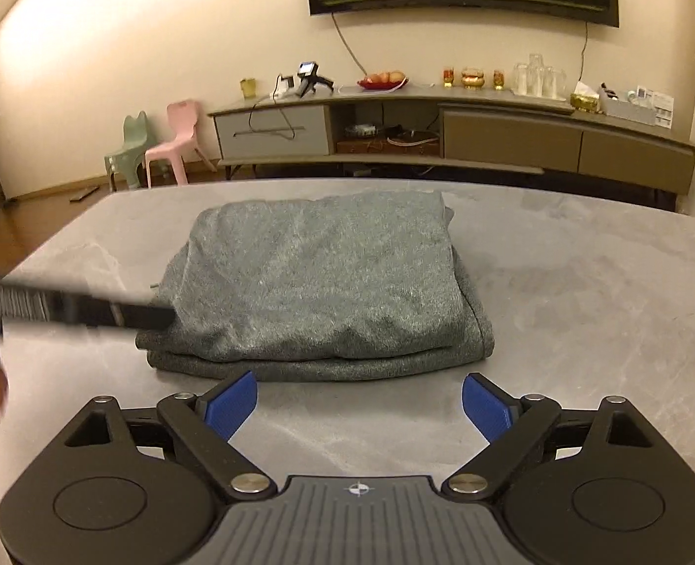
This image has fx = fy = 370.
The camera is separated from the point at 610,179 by fifty-one inches.
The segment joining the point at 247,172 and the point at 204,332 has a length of seventy-one inches.
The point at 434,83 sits sixty-two inches from the camera.
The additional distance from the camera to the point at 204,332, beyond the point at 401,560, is ten inches.
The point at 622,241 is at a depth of seventeen inches.
